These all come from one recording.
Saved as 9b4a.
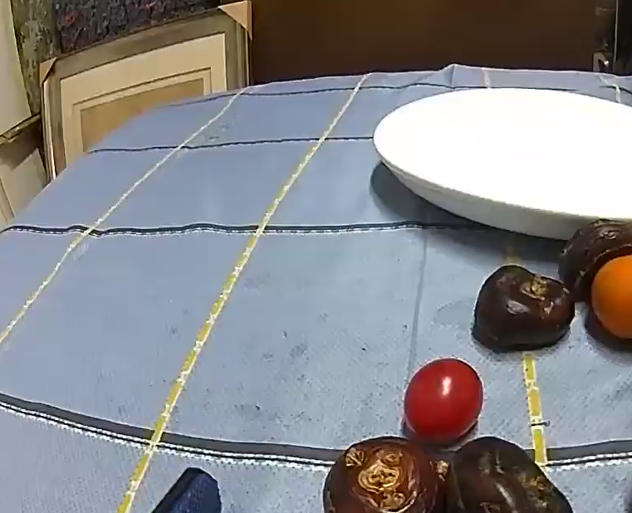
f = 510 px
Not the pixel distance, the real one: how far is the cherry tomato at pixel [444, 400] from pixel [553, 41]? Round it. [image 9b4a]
About 46 inches
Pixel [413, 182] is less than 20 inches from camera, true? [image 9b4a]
Yes
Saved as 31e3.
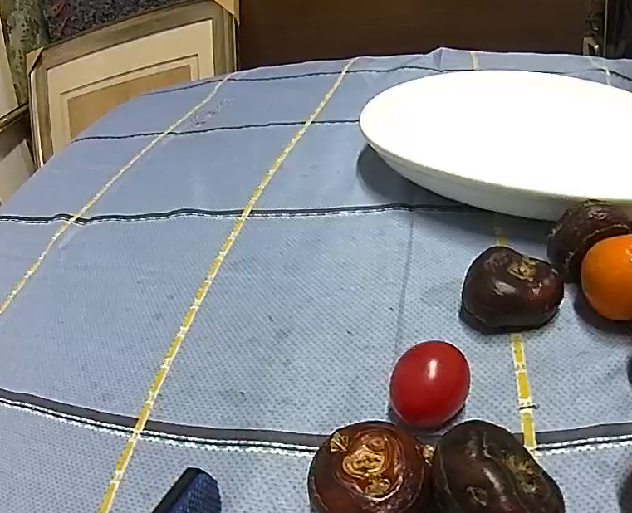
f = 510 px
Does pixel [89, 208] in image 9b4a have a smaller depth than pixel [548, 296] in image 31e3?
No
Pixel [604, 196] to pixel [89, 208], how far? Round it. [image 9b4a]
About 16 inches
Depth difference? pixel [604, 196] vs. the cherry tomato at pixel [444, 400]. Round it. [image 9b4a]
About 5 inches
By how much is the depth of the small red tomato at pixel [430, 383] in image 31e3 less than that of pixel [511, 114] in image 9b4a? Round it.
10 inches
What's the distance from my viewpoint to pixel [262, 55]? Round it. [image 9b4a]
About 47 inches
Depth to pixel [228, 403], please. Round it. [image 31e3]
About 8 inches
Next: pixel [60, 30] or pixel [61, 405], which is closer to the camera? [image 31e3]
Pixel [61, 405]
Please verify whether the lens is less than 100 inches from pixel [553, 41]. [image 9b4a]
Yes
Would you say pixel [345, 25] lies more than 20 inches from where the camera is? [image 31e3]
Yes
